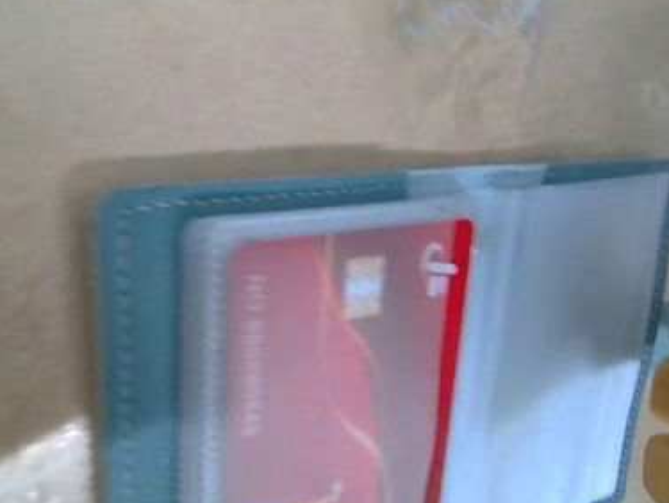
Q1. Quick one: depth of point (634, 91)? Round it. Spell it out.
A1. Seven inches

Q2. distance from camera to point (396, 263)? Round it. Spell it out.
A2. Five inches

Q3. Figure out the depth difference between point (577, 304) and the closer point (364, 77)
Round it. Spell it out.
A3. Two inches

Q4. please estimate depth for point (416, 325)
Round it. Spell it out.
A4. Six inches

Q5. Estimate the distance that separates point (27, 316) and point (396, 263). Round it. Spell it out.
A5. Three inches

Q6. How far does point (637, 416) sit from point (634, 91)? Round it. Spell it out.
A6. Four inches

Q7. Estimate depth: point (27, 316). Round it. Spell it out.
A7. Four inches

